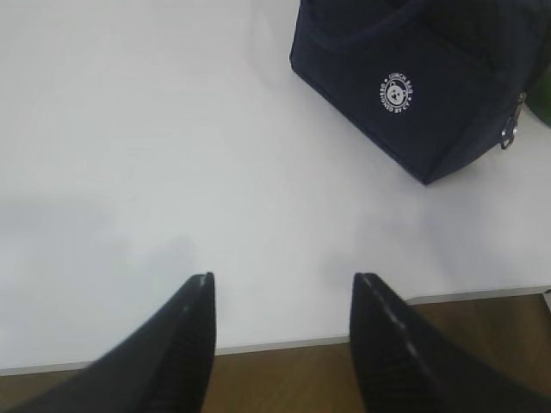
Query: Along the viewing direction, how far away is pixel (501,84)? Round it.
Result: ~0.28 meters
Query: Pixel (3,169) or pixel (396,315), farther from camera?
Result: pixel (3,169)
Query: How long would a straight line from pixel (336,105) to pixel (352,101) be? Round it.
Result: ~0.03 meters
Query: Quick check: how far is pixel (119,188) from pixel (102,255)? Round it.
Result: ~0.06 meters
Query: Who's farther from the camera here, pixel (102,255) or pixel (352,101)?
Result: pixel (352,101)
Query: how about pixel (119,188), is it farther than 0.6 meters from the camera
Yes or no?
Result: no
